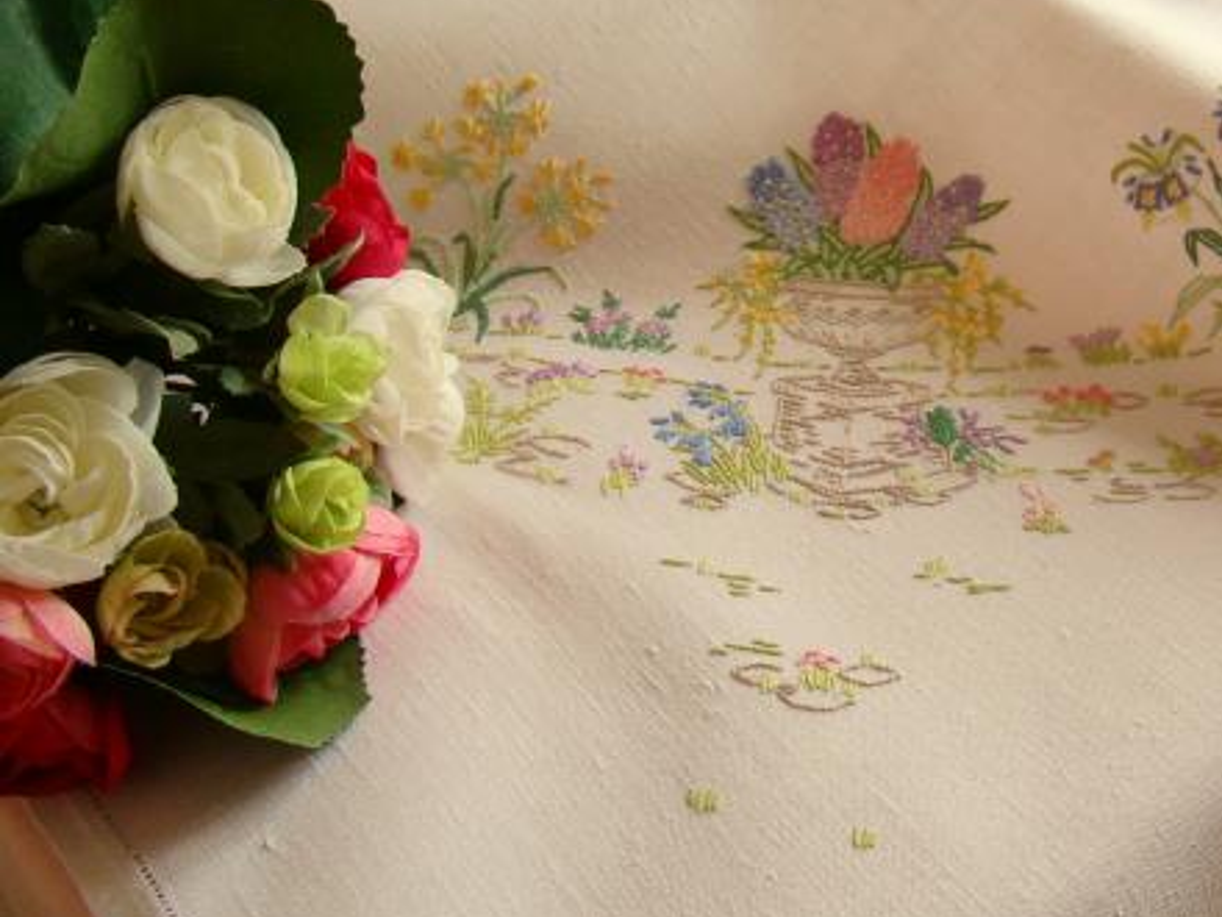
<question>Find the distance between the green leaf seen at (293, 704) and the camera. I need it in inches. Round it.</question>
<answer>Roughly 26 in.</answer>
